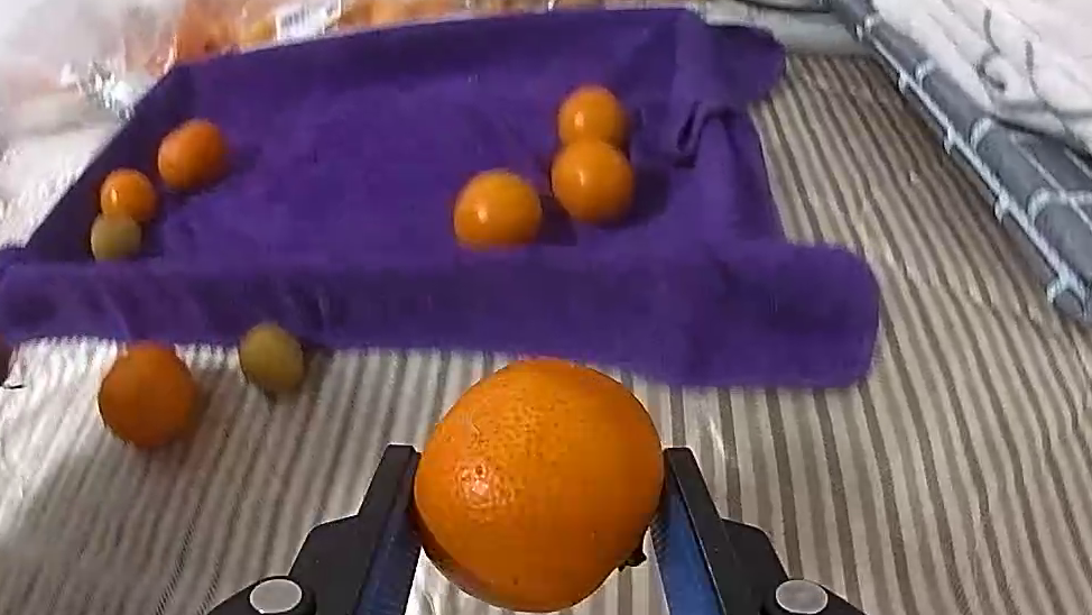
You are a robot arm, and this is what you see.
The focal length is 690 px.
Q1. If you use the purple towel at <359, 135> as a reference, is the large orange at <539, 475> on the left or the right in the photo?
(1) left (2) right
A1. (2) right

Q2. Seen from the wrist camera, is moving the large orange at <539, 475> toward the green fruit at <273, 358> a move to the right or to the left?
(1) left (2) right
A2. (1) left

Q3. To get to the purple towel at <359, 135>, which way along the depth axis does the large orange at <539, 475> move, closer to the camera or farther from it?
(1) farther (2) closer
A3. (1) farther

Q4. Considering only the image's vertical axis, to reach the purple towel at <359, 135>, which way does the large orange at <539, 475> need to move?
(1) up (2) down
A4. (1) up

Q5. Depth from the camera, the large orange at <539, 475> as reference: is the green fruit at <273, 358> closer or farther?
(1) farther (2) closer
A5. (1) farther

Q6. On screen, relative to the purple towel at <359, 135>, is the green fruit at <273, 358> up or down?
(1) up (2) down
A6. (2) down

